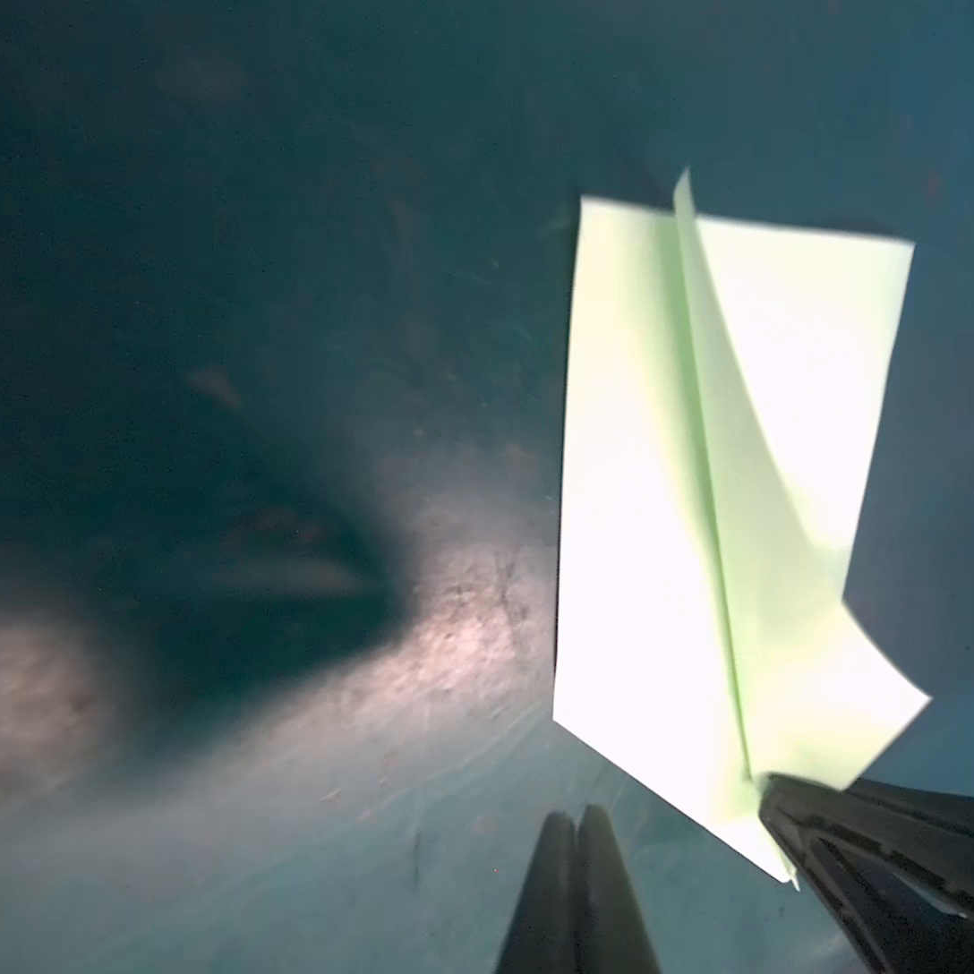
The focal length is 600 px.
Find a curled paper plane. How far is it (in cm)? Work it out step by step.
Position in the image: (724, 677)
Edge pixels: (735, 849), (758, 224)
Size in pixels = √((758 − 735)² + (849 − 224)²) = 625 px
Physical size ≈ 17.0 cm
Distance from the camera = focal length × physical size ÷ size in pixels = 600 × 17.0 ÷ 625 = 16.3 cm
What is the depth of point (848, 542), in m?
0.182
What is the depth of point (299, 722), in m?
0.113
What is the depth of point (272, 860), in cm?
11.8
